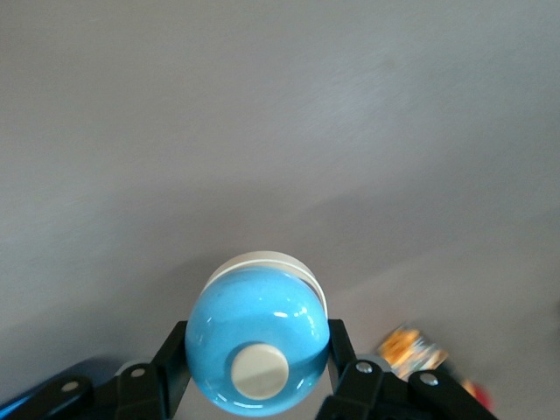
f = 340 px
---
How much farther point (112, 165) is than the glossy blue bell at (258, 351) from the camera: 108 mm.
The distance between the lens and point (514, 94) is 235 mm.
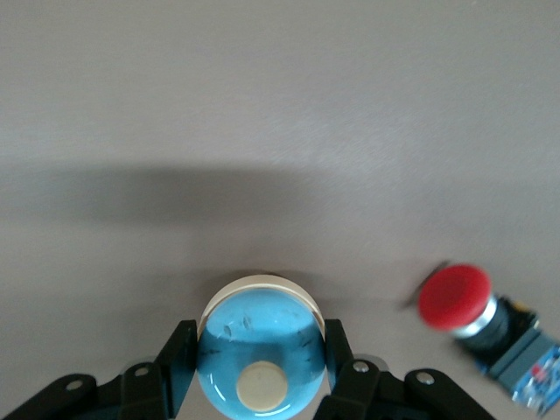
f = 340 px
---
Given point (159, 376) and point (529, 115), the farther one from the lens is point (529, 115).
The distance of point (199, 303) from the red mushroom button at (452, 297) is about 128 mm.
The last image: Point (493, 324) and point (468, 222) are 53 mm apart.
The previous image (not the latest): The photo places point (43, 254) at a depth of 227 mm.
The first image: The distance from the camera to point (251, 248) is 237 mm.
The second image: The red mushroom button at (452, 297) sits 161 mm from the camera.
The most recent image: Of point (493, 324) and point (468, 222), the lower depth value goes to point (493, 324).
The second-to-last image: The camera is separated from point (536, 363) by 265 mm.
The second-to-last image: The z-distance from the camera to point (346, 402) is 89 mm.
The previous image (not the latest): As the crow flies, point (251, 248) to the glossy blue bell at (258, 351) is 125 mm.
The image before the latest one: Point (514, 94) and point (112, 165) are 280 mm apart.
